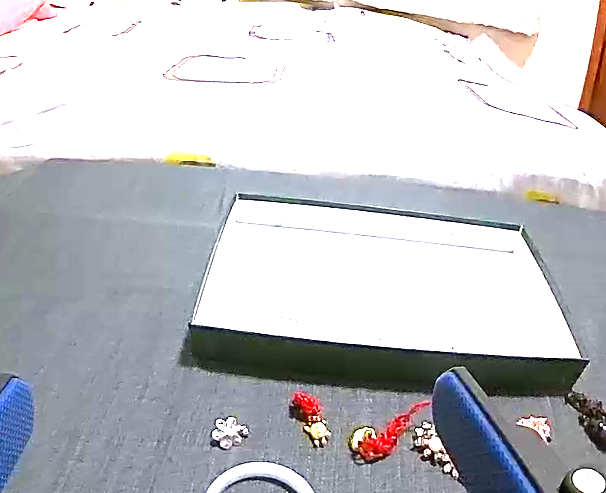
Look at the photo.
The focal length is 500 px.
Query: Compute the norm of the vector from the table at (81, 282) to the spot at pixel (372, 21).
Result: 156.6 cm
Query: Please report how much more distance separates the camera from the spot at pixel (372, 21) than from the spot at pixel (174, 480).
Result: 138.2 cm
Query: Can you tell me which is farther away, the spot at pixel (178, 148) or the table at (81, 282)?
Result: the spot at pixel (178, 148)
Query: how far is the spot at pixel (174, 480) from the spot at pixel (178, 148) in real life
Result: 53.9 cm
